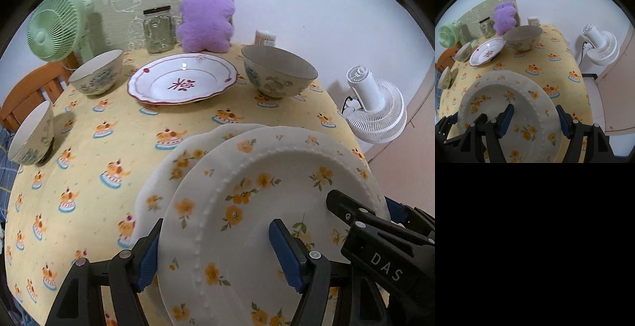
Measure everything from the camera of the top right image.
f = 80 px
The estimated distance from the point at column 497, row 132 to the red-patterned plate at column 487, row 51 is 33.5 cm.
The red-patterned plate at column 487, row 51 lies at roughly 27.0 cm from the camera.
When the point at column 544, row 104 and the point at column 497, row 132 are compared by distance to the camera, the closer is the point at column 497, row 132.
Of the point at column 548, row 36 and the point at column 505, row 106, the more distant from the viewpoint is the point at column 548, row 36.
From the viewpoint of this photo, the point at column 555, row 66 is 21.0 cm away.
From the viewpoint of this photo, the point at column 480, row 102 is 12.6 cm away.
